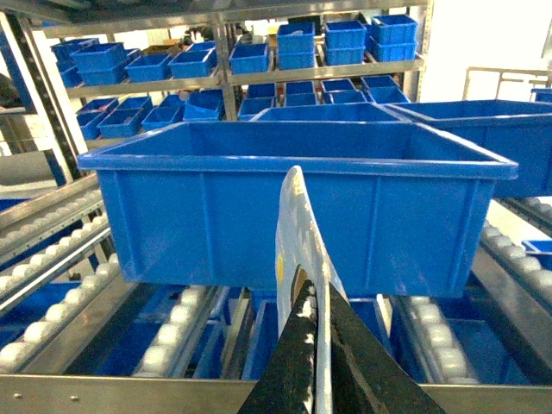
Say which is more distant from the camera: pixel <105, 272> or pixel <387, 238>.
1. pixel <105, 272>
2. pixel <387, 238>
1.
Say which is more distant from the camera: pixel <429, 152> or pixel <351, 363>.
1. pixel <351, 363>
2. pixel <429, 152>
2.
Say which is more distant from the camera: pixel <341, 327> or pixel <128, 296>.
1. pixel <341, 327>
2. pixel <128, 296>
2.
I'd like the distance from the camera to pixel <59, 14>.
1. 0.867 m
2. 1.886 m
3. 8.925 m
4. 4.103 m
1.
